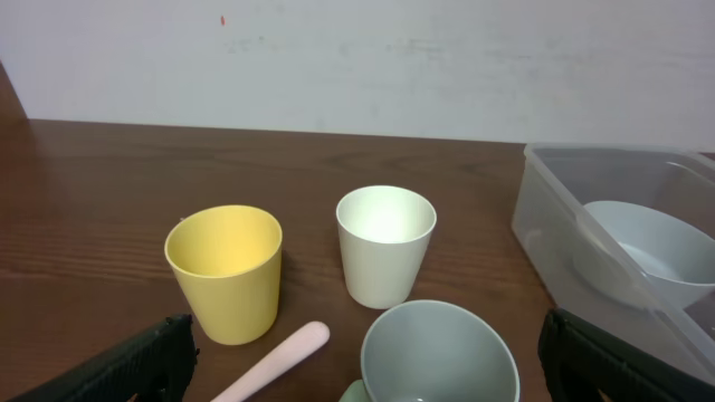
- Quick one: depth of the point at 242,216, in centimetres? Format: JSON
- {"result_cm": 27.6}
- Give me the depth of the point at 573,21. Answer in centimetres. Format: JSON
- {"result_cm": 49.8}
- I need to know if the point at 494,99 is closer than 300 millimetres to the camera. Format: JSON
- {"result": false}
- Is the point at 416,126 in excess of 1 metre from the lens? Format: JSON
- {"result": false}
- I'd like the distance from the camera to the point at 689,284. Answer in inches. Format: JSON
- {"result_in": 10.7}
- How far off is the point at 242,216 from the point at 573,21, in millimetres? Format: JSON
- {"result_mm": 515}
